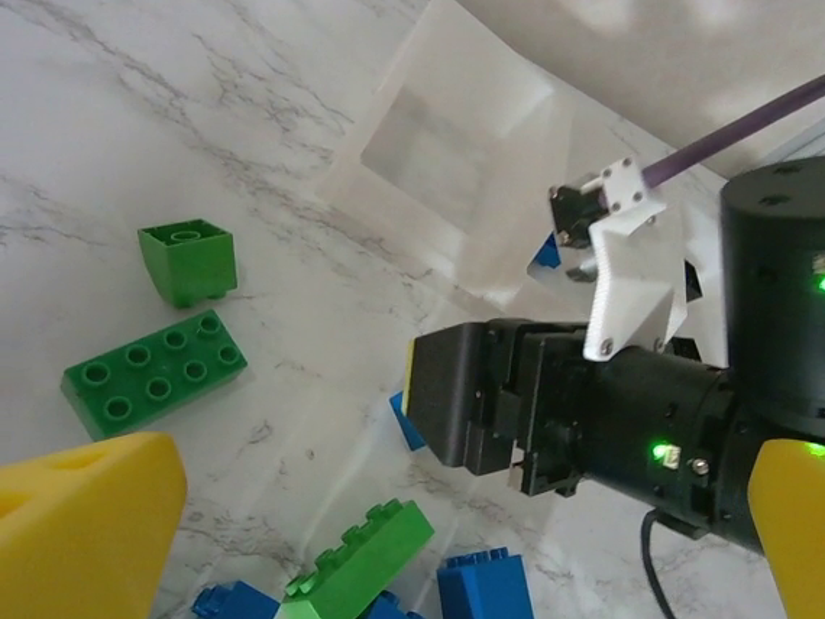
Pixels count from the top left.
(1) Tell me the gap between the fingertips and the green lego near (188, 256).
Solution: 20.7 cm
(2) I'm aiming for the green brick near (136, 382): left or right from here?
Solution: left
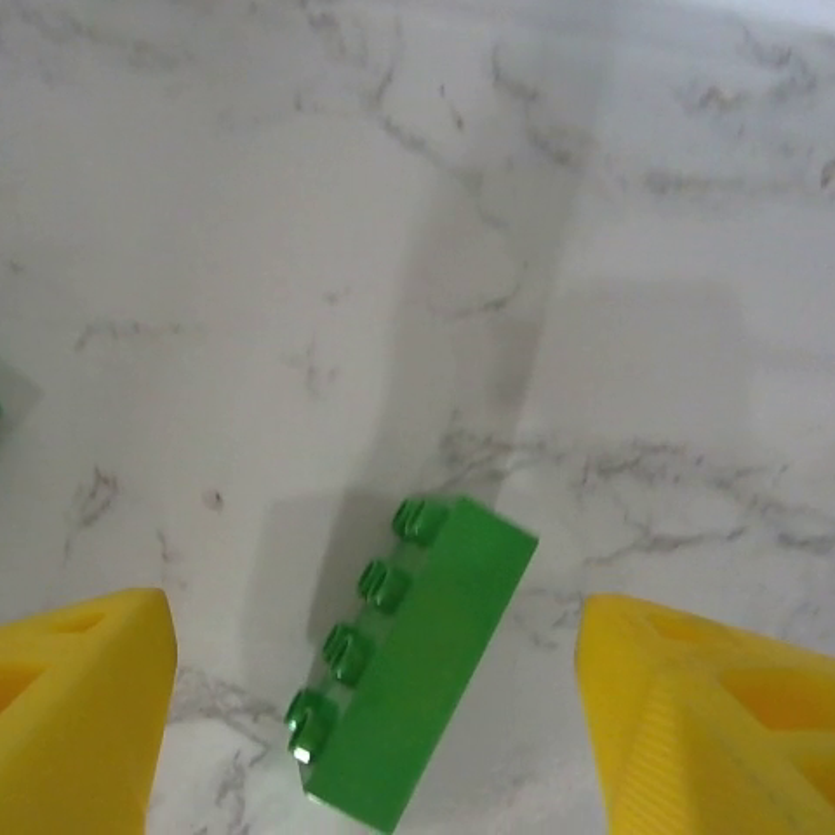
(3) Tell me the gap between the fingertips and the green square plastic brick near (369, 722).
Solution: 4.3 cm
